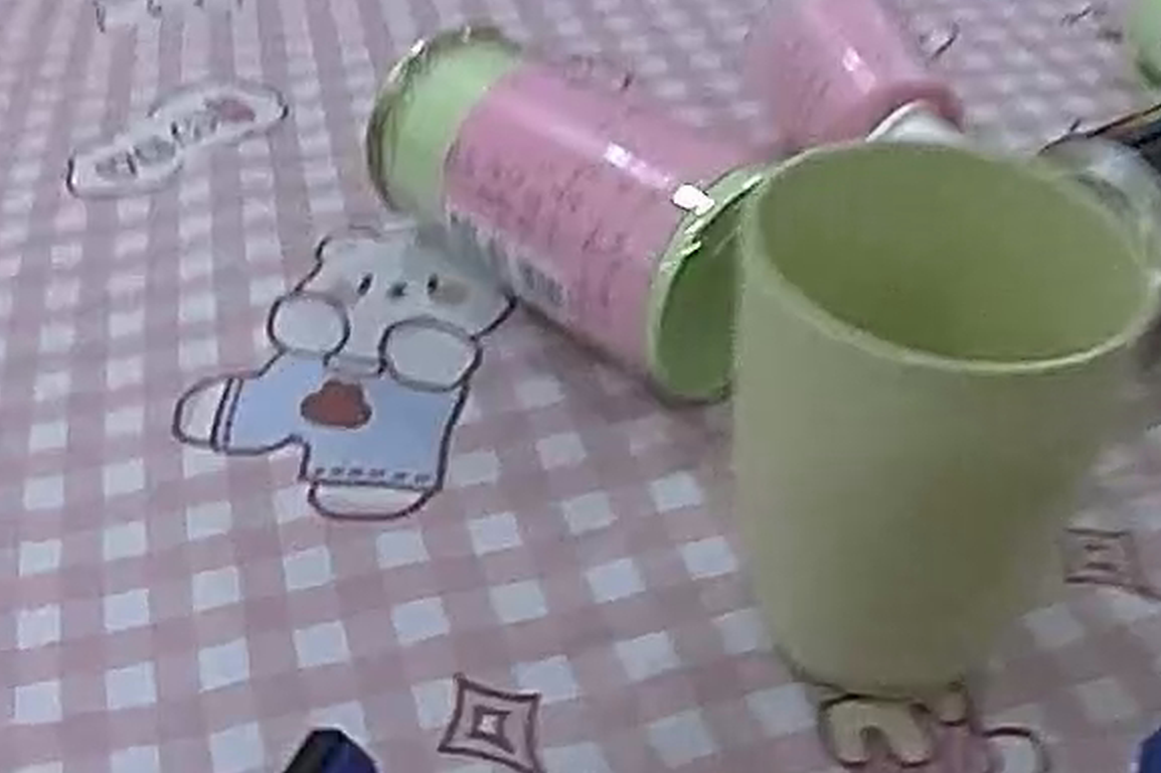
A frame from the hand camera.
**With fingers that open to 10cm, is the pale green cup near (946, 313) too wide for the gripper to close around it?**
Nope

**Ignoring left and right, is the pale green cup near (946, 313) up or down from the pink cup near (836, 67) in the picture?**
Down

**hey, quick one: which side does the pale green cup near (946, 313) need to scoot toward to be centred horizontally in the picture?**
Left

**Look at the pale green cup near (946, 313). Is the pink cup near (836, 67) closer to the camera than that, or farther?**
Farther

